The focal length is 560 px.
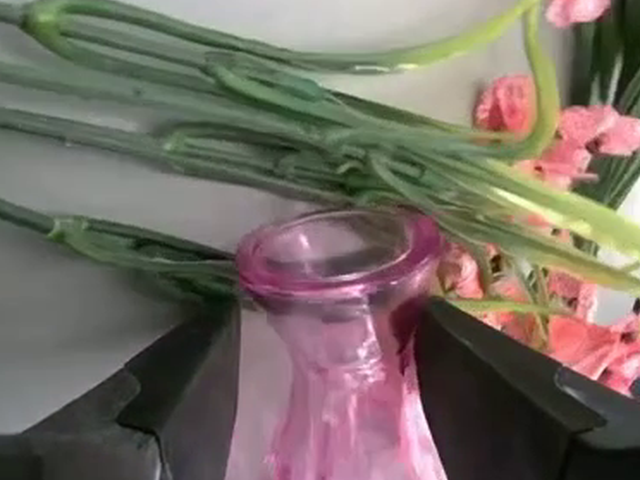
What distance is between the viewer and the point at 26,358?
0.256 ft

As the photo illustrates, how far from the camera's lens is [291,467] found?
0.355 ft

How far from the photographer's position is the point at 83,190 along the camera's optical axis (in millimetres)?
78

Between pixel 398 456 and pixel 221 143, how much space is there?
0.068m

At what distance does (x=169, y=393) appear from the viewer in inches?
2.61

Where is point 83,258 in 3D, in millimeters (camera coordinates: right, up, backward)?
(-35, -3, -81)

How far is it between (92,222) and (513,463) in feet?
0.215

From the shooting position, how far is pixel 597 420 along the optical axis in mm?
63

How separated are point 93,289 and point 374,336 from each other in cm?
5.0

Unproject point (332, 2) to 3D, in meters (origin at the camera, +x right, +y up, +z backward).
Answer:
(0.002, 0.045, -0.106)

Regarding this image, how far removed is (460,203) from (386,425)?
5.5 centimetres

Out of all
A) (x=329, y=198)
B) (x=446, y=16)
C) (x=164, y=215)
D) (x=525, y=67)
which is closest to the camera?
(x=164, y=215)

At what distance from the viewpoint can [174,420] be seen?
62 millimetres

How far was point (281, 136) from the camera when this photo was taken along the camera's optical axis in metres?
0.103

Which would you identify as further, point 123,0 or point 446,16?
point 446,16

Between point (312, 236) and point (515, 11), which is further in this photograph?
point (515, 11)

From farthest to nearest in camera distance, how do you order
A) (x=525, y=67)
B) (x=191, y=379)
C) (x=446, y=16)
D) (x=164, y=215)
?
(x=525, y=67) → (x=446, y=16) → (x=164, y=215) → (x=191, y=379)

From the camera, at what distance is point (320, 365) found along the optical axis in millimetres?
104

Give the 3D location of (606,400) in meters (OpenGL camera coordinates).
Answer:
(0.033, -0.019, -0.069)

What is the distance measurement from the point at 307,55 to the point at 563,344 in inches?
4.47

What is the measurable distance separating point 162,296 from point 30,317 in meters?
0.023

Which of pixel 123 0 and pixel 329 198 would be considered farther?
pixel 329 198

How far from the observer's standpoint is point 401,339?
106 mm
